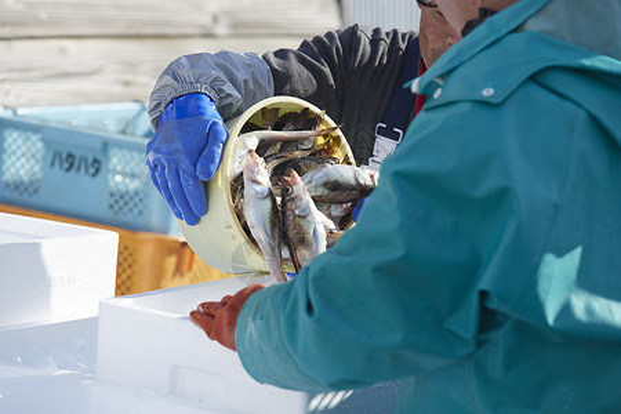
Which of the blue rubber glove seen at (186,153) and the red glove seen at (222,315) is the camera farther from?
The blue rubber glove
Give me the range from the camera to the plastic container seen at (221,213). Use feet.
7.5 feet
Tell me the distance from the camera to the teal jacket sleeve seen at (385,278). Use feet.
5.4 feet
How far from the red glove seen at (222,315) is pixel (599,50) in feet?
2.1 feet
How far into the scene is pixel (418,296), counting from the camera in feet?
5.4 feet
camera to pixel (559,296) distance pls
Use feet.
5.3 feet
